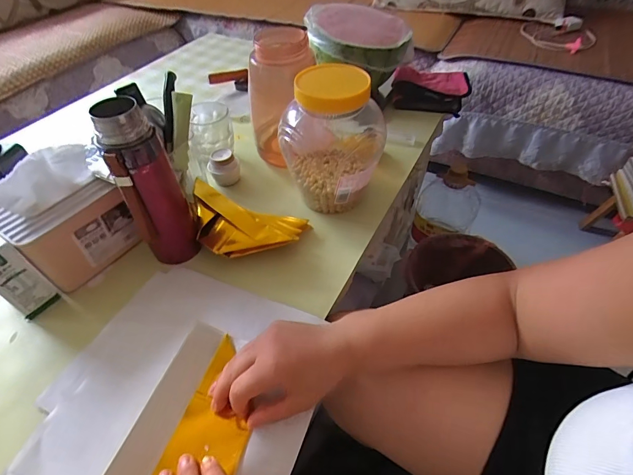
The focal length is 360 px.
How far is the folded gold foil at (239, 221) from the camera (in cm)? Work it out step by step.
Edges: (194, 184), (309, 227)
Physical size ≈ 17.0 cm
Size in the image = √((309 − 194)² + (227 − 184)²) = 123 px
Depth = focal length × physical size ÷ size in the image = 360 × 17.0 ÷ 123 = 49.8 cm
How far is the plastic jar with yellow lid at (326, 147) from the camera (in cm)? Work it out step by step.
Edges: (331, 63), (331, 213)
Physical size ≈ 21.6 cm
Size in the image = 213 − 63 = 150 px
Depth = focal length × physical size ÷ size in the image = 360 × 21.6 ÷ 150 = 51.8 cm
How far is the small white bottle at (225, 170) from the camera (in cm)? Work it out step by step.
Edges: (223, 148), (223, 187)
Physical size ≈ 6.5 cm
Size in the image = 187 − 148 = 39 px
Depth = focal length × physical size ÷ size in the image = 360 × 6.5 ÷ 39 = 60.0 cm
